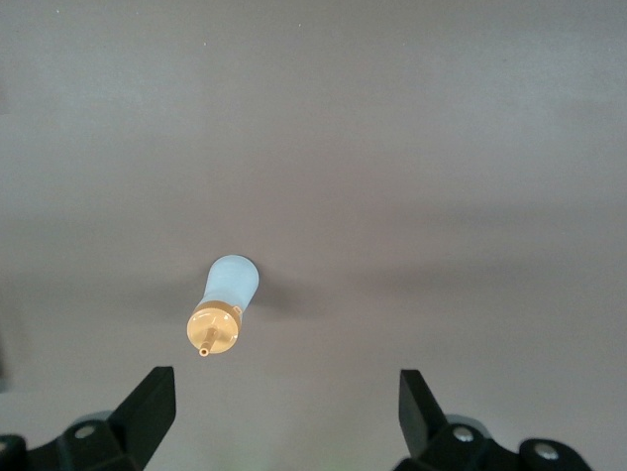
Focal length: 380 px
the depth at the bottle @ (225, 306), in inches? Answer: 15.7 in
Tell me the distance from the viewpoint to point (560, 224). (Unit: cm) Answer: 53.8 cm
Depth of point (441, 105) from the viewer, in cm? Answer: 49.3 cm
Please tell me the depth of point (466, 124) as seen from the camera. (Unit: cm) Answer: 50.0 cm
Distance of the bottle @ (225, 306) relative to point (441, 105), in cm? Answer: 36.5 cm
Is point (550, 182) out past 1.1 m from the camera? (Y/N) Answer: N
